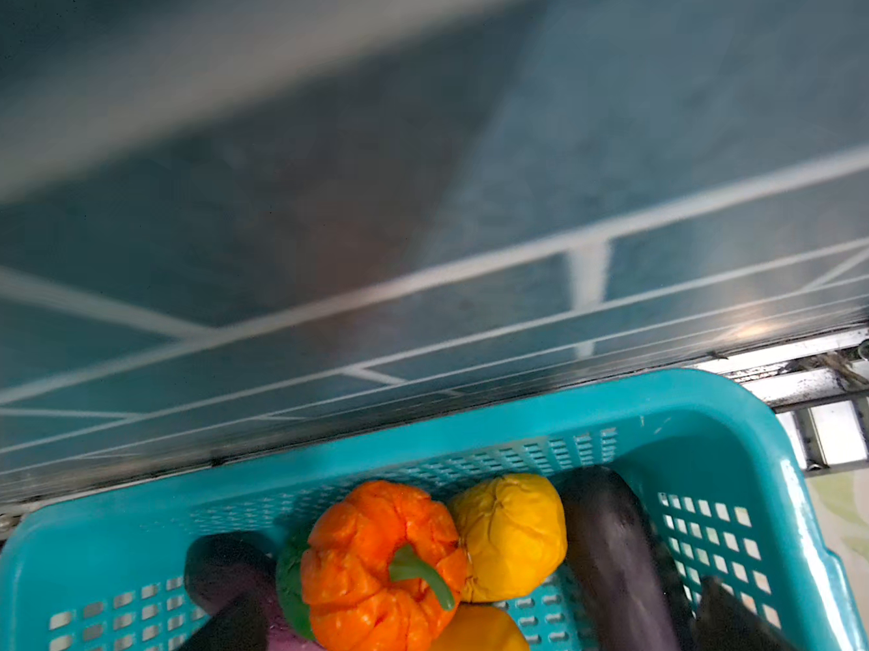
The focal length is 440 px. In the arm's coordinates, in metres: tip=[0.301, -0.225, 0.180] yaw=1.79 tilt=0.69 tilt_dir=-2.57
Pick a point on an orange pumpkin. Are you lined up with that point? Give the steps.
Orange pumpkin: pixel (382, 559)
Going straight down, the gripper lands at: (535, 520)
Offset right in the picture ≈ -0.057 m
Offset up in the picture ≈ -0.011 m
Picture right, in the arm's axes = (cos(yaw), sin(yaw)) = (cos(1.79), sin(1.79)) = (-0.217, 0.976)
Picture up, in the arm's axes = (-sin(yaw), cos(yaw)) = (-0.976, -0.217)
Move = offset right * picture right + offset up * picture up = -0.057 * (-0.217, 0.976) + (-0.011) * (-0.976, -0.217) = (0.023, -0.053) m
New position = tip + move = (0.301, -0.225) + (0.023, -0.053) = (0.324, -0.278) m
Distance to move = sqrt(0.023^2 + (-0.053)^2) = 0.058 m
Lined up (within 0.02 m)? 0.058 >= 0.02, so no
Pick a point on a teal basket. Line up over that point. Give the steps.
Teal basket: pixel (95, 613)
Going straight down, the gripper lands at: (535, 520)
Offset right in the picture ≈ -0.236 m
Offset up in the picture ≈ -0.051 m
Picture right, in the arm's axes = (cos(yaw), sin(yaw)) = (cos(1.79), sin(1.79)) = (-0.217, 0.976)
Picture up, in the arm's axes = (-sin(yaw), cos(yaw)) = (-0.976, -0.217)
Move = offset right * picture right + offset up * picture up = -0.236 * (-0.217, 0.976) + (-0.051) * (-0.976, -0.217) = (0.101, -0.219) m
New position = tip + move = (0.301, -0.225) + (0.101, -0.219) = (0.402, -0.444) m
Distance to move = sqrt(0.101^2 + (-0.219)^2) = 0.241 m
Lined up before the move (within 0.02 m)? 0.241 >= 0.02, so no
